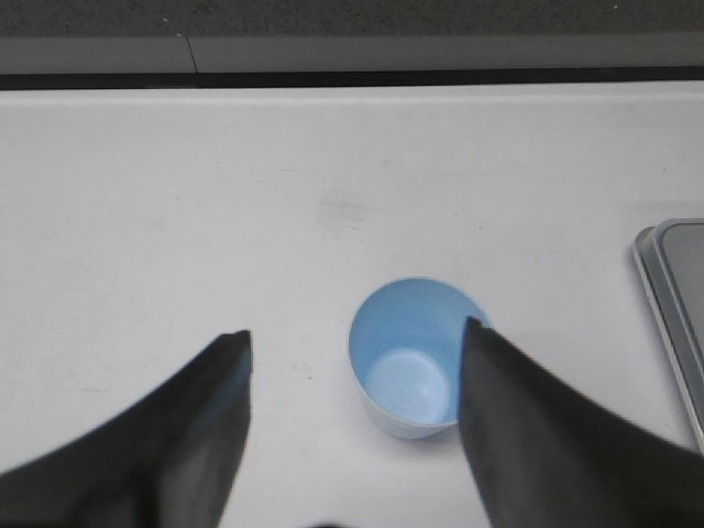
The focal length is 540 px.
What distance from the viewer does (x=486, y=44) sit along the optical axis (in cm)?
45.6

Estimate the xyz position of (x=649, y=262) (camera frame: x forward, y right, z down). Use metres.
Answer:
(0.360, 0.196, 0.015)

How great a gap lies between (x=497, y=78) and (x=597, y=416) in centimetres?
44.7

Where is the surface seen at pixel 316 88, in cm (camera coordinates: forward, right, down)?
(47.4, -3.2, -13.3)

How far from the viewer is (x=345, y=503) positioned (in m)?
0.31

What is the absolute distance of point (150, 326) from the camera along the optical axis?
358 millimetres

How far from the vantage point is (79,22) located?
408 millimetres

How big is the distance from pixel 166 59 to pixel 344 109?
157 millimetres

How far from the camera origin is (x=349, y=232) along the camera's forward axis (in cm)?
39.8

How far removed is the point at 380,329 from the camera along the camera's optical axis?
0.33m

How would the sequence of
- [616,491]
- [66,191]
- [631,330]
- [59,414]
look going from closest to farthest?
[616,491], [59,414], [631,330], [66,191]

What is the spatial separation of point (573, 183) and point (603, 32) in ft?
0.39

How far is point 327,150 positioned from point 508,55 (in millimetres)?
180

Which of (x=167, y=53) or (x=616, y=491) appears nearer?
(x=616, y=491)

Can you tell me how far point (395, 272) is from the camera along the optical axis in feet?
1.25

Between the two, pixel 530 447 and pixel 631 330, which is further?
pixel 631 330

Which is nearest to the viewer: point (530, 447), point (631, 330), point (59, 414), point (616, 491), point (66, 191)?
point (616, 491)

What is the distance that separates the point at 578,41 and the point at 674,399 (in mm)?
291

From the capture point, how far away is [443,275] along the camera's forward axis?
38.1 centimetres

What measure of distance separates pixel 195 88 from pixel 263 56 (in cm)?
6.8

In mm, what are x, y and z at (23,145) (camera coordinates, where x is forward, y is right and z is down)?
(435, -263, -75)

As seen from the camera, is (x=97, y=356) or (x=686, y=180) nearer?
(x=97, y=356)

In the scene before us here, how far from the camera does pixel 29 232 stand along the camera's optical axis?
0.39 meters
